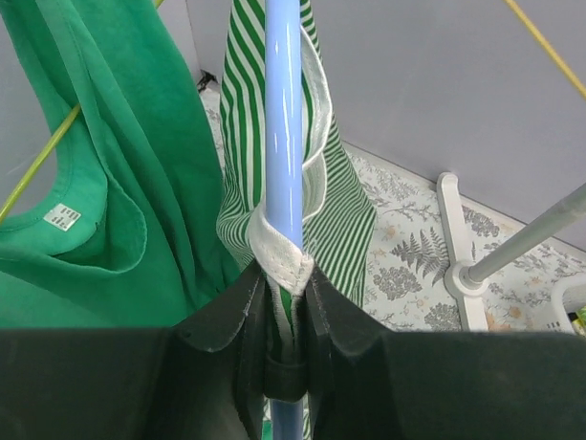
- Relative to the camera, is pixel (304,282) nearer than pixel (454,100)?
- yes
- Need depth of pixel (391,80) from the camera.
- approx. 55.6 cm
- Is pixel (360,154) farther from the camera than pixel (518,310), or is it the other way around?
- pixel (360,154)
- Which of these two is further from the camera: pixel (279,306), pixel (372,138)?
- pixel (372,138)
